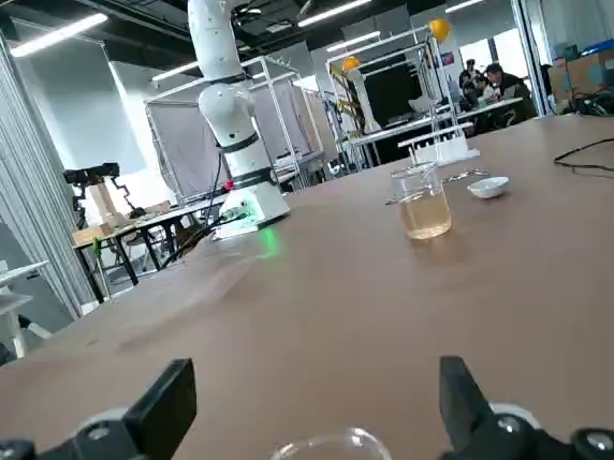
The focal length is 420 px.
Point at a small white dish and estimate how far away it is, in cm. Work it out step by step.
Position in the image: (486, 189)
Edges: (472, 192), (508, 183)
Span in the image = √((508 - 472)² + (192 - 183)²) = 37 px
Real span ≈ 6.0 cm
Depth = focal length · real span / span in the image = 420 · 6.0 / 37 = 68.1 cm
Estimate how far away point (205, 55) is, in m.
1.119
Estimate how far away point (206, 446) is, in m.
0.292
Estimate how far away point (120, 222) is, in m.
3.396
